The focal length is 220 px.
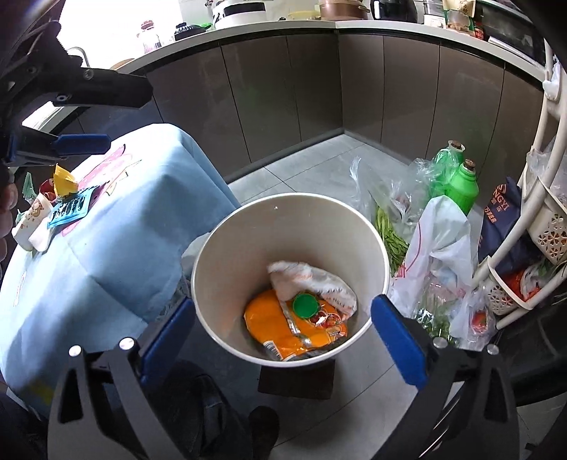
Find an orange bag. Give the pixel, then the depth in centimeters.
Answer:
[280,326], 28.5 centimeters

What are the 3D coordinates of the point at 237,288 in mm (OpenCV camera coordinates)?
(-67, 76, 299)

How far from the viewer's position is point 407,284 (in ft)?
1.826

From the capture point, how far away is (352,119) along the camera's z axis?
3.893 feet

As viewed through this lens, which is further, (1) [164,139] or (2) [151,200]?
(1) [164,139]

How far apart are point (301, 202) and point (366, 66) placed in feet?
3.647

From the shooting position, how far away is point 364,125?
113.4 centimetres

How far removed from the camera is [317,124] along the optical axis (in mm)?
1189

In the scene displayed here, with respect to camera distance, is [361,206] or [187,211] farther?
[361,206]

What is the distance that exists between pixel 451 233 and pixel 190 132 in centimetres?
106.3

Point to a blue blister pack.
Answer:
[68,209]

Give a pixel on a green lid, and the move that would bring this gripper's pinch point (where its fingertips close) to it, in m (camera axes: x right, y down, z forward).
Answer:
[305,305], offset (0.030, 0.067, 0.181)

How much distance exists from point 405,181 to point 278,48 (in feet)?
2.776

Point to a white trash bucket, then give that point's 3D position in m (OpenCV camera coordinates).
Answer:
(219, 247), at (-0.077, 0.015, 0.249)

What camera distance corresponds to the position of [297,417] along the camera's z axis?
0.447 metres

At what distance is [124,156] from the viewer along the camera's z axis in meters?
0.242

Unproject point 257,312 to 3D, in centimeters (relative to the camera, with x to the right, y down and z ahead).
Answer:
(-4.1, 11.4, 30.6)

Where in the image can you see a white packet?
(31, 220)

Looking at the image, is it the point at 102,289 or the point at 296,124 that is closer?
the point at 102,289

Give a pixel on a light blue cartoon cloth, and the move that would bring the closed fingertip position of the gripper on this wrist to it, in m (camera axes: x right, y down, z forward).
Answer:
[117,229], offset (-0.127, -0.041, 0.000)

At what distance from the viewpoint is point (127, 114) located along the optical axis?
60.1 centimetres

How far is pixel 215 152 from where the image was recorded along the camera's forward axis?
961 mm

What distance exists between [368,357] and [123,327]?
622 millimetres
